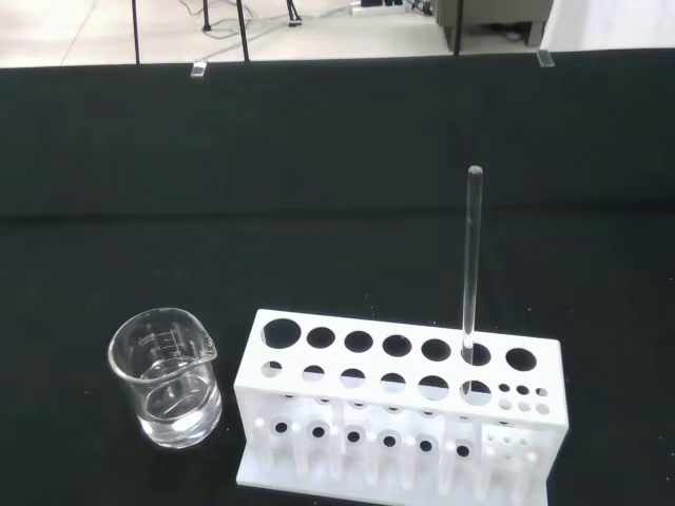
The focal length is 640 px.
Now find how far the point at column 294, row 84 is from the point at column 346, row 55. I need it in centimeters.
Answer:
~174.4 centimeters
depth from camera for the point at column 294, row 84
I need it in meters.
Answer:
~0.908 meters
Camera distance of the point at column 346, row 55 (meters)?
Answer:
~2.561 meters
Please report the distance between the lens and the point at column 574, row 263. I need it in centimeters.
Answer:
~65.1 centimeters
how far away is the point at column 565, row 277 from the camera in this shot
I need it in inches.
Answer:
~25.1 inches
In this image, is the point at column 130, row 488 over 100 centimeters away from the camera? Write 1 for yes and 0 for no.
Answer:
0
